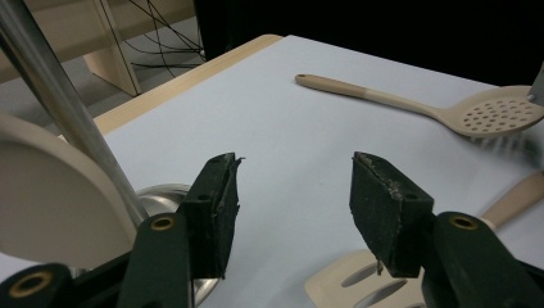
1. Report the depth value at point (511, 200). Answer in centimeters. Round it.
~28 cm
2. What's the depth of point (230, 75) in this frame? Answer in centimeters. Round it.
~51 cm
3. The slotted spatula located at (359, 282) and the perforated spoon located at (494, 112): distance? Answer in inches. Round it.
~11 in
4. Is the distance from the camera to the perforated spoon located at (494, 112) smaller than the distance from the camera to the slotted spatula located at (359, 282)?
Nope
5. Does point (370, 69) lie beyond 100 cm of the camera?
Nope
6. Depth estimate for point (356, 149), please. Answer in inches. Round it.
~14 in
